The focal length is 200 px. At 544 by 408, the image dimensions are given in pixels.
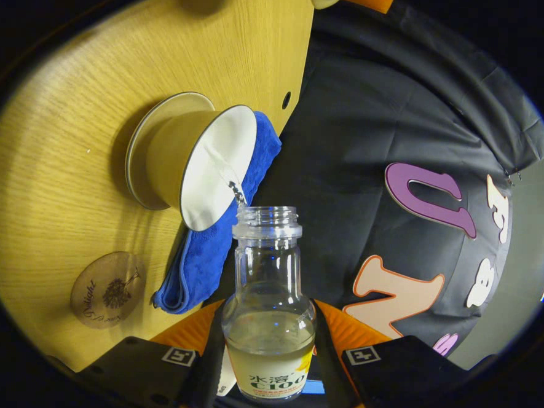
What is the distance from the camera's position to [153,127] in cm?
10.5

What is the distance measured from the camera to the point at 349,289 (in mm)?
494

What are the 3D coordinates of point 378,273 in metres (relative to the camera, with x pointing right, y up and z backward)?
(0.306, -0.223, -0.467)

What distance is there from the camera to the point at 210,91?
0.557 feet

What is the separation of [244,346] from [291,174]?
1.717 feet

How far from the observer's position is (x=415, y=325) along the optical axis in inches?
15.70

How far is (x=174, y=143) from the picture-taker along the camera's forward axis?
0.10 meters

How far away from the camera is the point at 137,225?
0.496ft

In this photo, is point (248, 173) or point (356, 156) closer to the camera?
point (248, 173)

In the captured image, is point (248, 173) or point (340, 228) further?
point (340, 228)

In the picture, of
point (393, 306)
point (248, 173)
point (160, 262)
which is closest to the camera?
point (160, 262)

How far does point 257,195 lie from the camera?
593 mm

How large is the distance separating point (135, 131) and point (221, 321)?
148mm

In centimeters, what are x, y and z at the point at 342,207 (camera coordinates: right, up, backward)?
(20.0, -1.1, -53.2)

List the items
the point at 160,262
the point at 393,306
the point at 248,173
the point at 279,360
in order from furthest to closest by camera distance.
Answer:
1. the point at 393,306
2. the point at 248,173
3. the point at 160,262
4. the point at 279,360

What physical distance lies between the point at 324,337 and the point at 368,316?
53.1 centimetres

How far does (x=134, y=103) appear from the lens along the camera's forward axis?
0.09m

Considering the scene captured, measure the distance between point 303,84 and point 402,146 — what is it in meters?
0.39

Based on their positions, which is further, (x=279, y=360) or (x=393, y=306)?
(x=393, y=306)

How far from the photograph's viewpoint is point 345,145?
0.51m

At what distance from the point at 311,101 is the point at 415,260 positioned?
0.65 m

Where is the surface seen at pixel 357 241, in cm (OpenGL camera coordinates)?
(24.6, -11.9, -51.3)

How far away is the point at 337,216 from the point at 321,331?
476 mm
